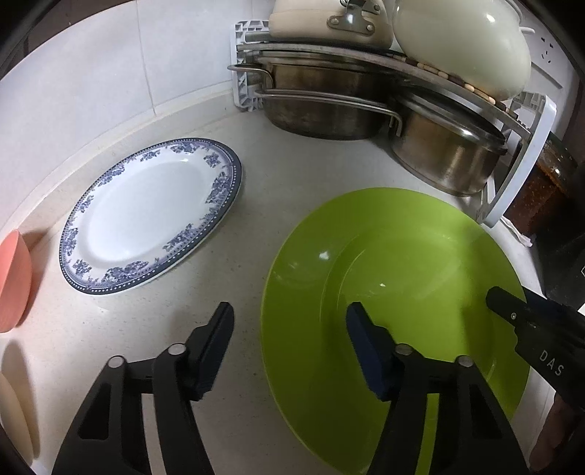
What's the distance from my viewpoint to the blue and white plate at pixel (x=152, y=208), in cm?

17.8

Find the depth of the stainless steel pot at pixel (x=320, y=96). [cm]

18.8

